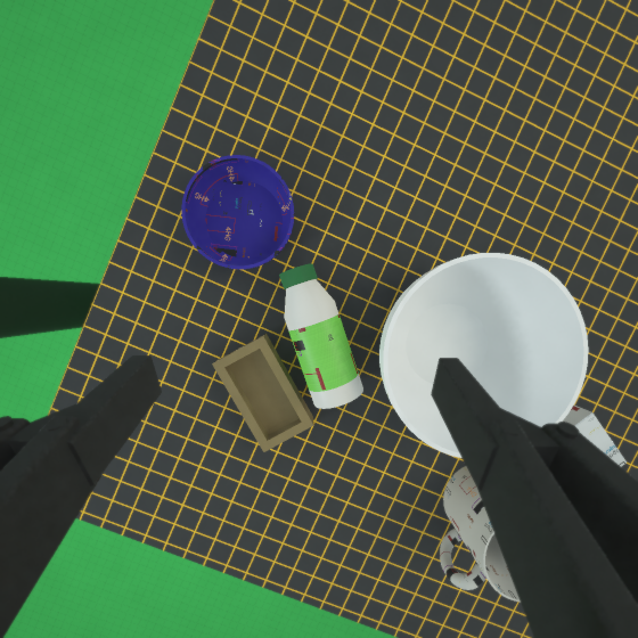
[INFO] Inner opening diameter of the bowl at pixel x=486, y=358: 14.8 cm
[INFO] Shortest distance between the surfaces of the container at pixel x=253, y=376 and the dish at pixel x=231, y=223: 5.8 cm
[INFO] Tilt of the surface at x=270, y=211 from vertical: 90°
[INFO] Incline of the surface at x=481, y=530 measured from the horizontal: 90°
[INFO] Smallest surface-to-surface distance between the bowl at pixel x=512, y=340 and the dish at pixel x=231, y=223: 10.0 cm
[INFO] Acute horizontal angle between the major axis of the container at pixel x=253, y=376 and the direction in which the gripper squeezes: 61°
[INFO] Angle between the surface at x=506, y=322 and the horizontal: 46°
